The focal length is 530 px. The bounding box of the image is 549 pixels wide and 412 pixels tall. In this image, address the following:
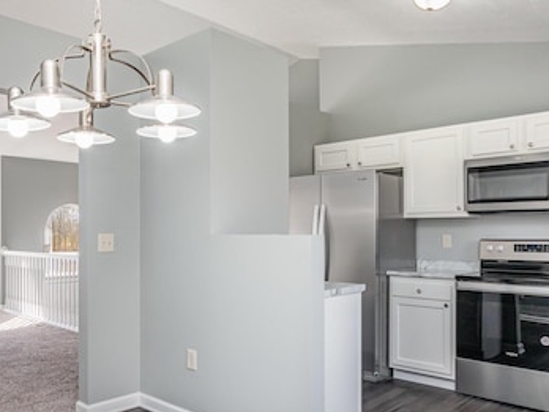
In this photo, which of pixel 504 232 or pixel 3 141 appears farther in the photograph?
pixel 3 141

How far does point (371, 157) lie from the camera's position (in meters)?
4.96

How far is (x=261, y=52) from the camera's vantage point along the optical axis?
11.7 feet

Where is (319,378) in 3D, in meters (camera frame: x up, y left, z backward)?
(-0.88, -0.22, -2.73)

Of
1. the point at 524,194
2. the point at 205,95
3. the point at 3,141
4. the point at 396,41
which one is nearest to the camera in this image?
the point at 205,95

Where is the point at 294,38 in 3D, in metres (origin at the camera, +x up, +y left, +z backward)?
(1.47, -0.15, -4.76)

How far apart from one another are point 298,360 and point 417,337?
191cm

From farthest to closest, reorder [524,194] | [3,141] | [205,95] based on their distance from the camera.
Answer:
[3,141], [524,194], [205,95]

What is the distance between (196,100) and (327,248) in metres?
1.91

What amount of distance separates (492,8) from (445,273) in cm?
206

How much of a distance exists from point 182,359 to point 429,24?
9.85 feet

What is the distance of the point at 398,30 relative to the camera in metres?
4.41

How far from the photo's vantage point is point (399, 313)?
14.5 ft

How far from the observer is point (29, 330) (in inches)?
239

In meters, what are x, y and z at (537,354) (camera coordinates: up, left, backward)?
(-1.00, -1.73, -3.79)

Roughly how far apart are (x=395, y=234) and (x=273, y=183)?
1482mm

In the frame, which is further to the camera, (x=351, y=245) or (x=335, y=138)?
(x=335, y=138)

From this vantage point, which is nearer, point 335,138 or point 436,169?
point 436,169

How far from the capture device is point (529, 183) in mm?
4088

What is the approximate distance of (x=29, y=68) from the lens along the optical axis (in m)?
3.11

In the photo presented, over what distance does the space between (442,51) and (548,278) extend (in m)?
2.15

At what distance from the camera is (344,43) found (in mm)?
4979

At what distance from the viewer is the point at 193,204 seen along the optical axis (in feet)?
10.6
